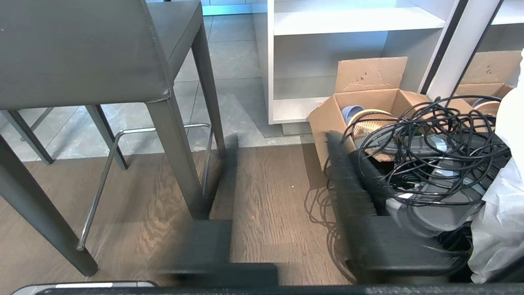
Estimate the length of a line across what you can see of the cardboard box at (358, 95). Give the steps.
Physical size ≈ 37.3 cm
Opposite edges: (310, 126), (404, 68)
Apparent size = √((404 − 310)² + (126 − 68)²) = 110 px
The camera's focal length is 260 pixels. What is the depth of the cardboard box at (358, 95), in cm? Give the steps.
Distance = focal length × physical size / apparent size = 260 × 37.3 / 110 = 88.2 cm
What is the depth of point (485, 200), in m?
0.461
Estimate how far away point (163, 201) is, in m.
0.893
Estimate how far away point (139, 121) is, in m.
1.226
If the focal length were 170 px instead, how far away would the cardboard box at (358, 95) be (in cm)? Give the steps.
Distance = focal length × physical size / apparent size = 170 × 37.3 / 110 = 57.6 cm
